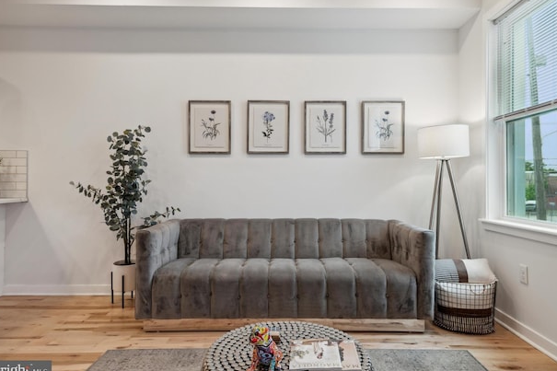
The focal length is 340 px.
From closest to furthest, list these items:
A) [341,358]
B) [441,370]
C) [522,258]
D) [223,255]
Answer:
[341,358] < [441,370] < [522,258] < [223,255]

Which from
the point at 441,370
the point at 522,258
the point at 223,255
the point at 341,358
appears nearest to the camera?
the point at 341,358

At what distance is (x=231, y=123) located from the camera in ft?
11.2

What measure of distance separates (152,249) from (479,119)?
2.97 meters

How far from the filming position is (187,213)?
342 centimetres

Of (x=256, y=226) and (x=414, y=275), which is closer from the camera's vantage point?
(x=414, y=275)

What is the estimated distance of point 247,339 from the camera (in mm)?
1565

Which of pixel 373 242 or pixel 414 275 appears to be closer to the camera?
pixel 414 275

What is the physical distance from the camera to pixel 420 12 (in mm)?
3070

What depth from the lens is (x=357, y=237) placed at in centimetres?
307

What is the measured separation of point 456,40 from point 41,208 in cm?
448

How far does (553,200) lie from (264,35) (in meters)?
2.81

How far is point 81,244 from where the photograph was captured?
3431mm

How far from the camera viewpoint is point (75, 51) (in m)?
3.43

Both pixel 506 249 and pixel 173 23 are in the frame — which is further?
pixel 173 23

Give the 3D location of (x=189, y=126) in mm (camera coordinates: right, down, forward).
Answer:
(-891, -588, 3413)

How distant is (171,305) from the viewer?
8.11 ft

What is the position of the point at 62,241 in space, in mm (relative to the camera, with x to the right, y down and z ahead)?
(-2154, 559, 3424)

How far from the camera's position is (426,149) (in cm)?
295

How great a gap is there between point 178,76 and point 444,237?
3.14m

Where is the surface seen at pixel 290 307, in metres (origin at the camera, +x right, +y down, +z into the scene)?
(0.09, 0.88, 2.47)

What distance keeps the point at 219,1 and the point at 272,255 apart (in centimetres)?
230

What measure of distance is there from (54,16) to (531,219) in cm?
443
